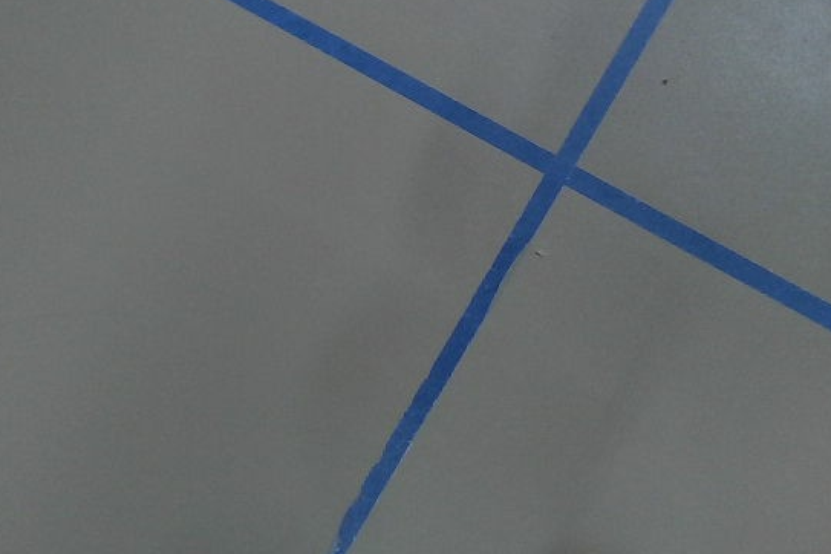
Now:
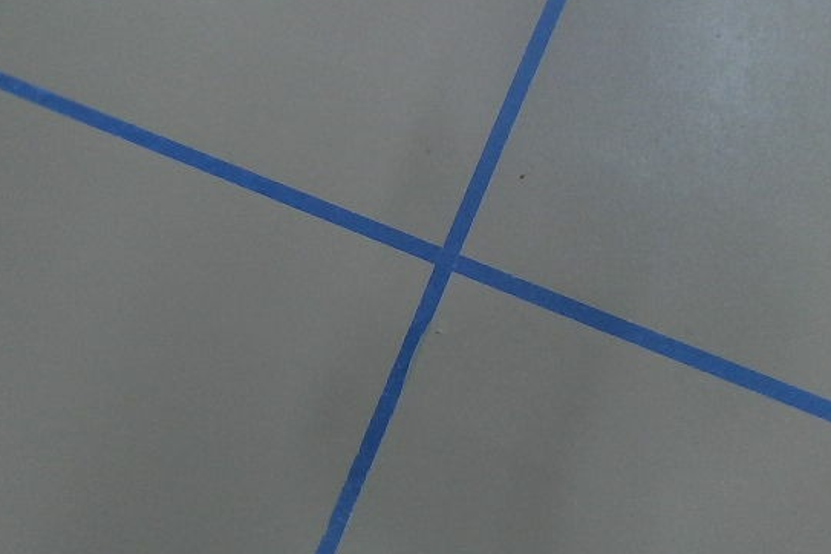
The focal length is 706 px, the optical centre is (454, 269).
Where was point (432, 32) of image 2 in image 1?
out of view
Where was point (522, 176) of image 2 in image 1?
[663, 82]
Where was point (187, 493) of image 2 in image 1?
[229, 395]
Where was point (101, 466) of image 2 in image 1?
[136, 351]
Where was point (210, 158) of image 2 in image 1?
[293, 14]
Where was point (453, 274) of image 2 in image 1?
[565, 188]
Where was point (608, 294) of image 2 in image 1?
[745, 235]
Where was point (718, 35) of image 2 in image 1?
out of view
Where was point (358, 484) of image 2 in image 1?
[423, 412]
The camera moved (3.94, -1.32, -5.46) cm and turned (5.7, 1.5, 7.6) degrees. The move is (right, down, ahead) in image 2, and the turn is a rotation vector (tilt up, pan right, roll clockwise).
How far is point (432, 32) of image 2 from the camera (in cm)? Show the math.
Match in image 1: out of view, so can't triangulate
Estimated depth ≈ 40.2 cm
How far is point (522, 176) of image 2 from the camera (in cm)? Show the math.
Match in image 1: (663, 82)
Lens distortion: small
With the camera's turn undone = (663, 82) rotated by (-5.7, -1.5, -7.6) degrees = (617, 132)
Parallax in x = 617 - 522 = 95 px
Pixels from centre = 617 - 454 = 163 px
Depth = (focal length · move right - pixels from centre · move ahead) / parallax = (706 · 3.94 - 163 · (-5.46)) / 95 = (2781.64 - (-889.98)) / 95 = 3671.62 / 95 = 38.6 cm
